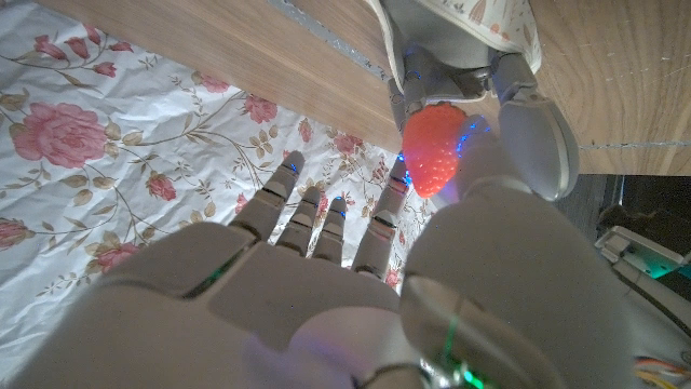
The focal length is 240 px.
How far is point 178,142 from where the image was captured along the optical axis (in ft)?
1.304

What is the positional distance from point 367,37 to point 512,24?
0.126 meters

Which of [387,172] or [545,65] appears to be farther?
[387,172]

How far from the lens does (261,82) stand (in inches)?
15.51

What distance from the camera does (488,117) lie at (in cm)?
36.1

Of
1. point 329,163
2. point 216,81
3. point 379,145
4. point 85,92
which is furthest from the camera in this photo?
point 379,145

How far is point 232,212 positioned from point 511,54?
0.444m

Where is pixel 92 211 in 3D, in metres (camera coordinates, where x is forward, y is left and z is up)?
(0.349, 0.371, -0.011)

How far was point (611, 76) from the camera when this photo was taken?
0.233m

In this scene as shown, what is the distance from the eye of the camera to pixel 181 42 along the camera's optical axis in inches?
12.47

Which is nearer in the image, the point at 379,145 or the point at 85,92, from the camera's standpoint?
the point at 85,92

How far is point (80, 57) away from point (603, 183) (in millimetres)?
2078

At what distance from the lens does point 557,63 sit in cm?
22.8

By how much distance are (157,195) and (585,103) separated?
602 mm

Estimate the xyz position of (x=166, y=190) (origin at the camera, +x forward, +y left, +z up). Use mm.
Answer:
(392, 297, 18)

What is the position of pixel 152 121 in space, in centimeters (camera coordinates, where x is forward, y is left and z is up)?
(37.7, 30.8, 11.8)

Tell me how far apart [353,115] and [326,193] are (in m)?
0.173

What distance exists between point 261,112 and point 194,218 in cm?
21.6

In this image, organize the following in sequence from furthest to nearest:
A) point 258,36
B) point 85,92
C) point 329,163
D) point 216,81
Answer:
point 329,163
point 216,81
point 85,92
point 258,36

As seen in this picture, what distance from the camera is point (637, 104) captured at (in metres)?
0.269

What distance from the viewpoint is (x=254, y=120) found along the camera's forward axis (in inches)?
18.11

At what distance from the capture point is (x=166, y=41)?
32.1 cm

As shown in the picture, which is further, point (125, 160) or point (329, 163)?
point (329, 163)
